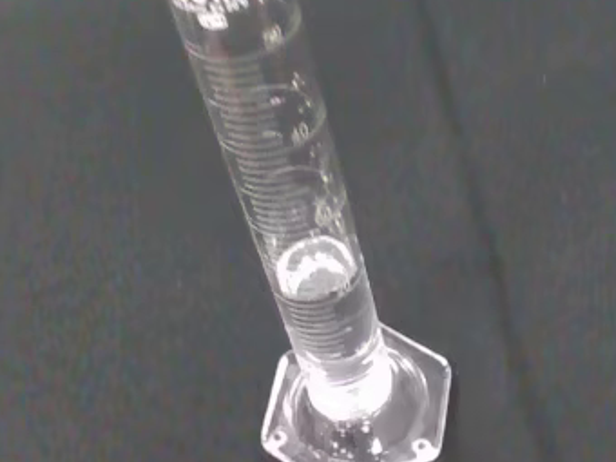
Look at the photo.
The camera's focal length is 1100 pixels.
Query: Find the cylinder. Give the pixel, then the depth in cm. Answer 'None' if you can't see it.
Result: (274, 167), 25.8 cm
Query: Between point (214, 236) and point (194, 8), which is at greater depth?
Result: Point (214, 236)
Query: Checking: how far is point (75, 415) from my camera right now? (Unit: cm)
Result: 37.3 cm
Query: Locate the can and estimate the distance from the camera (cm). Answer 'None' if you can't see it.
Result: None
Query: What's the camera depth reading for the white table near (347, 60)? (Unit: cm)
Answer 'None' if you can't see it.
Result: None
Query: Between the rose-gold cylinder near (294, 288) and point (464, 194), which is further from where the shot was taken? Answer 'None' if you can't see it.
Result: None
